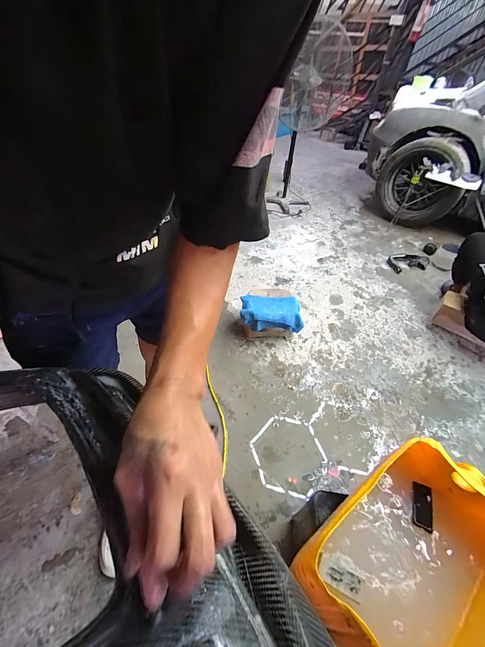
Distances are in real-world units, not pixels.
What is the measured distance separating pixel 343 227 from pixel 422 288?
3.200 feet

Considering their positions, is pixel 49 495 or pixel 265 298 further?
pixel 265 298

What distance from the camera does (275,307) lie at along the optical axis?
1.400 metres

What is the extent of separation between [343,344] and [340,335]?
0.231 ft

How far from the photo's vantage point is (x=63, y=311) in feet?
1.412

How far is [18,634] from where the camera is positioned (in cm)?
70.2

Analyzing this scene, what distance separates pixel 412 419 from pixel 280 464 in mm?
616

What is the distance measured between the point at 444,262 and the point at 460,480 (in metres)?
1.990

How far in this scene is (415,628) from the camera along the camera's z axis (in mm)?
471

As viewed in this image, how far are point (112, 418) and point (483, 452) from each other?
1465mm

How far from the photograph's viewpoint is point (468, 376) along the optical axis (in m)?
1.382

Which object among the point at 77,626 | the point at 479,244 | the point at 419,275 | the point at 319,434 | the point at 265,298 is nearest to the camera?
the point at 77,626

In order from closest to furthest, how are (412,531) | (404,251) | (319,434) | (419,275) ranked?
(412,531), (319,434), (419,275), (404,251)

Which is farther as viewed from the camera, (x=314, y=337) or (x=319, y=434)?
(x=314, y=337)

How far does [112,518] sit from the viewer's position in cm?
23.2

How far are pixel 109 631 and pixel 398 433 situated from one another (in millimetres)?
1224

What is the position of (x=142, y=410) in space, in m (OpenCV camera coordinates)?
(-0.085, 0.074, 0.230)

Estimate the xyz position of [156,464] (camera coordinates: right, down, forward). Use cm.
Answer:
(-6.0, 9.7, 18.7)

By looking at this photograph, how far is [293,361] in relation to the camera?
1.380 metres

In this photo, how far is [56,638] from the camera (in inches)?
27.63

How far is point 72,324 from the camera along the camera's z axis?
1.439ft

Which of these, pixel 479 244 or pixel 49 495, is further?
pixel 479 244

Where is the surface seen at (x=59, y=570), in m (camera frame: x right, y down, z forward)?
(-0.535, 0.722, 0.788)
